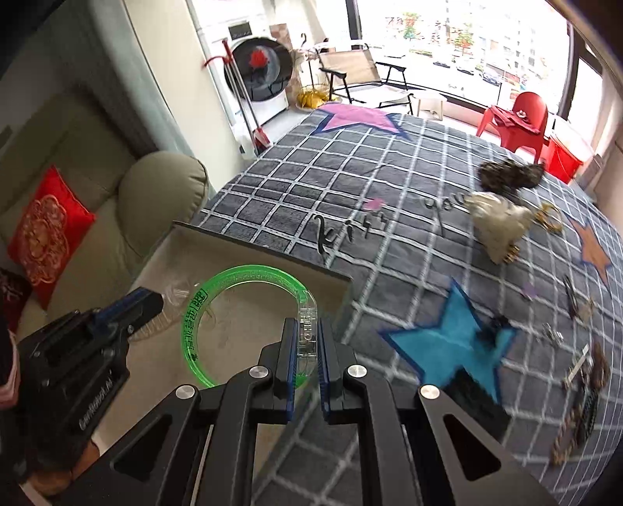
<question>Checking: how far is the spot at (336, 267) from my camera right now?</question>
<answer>21.6 centimetres.</answer>
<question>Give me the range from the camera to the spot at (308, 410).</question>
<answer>15.5 centimetres.</answer>
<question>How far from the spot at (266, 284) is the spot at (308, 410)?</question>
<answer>11.2 centimetres.</answer>
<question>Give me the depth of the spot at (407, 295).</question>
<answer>19.0 centimetres.</answer>
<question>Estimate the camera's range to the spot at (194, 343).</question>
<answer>12.5 centimetres.</answer>
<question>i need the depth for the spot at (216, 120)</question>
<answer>90.9 centimetres.</answer>
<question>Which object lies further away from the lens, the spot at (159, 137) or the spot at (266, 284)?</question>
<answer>The spot at (159, 137).</answer>
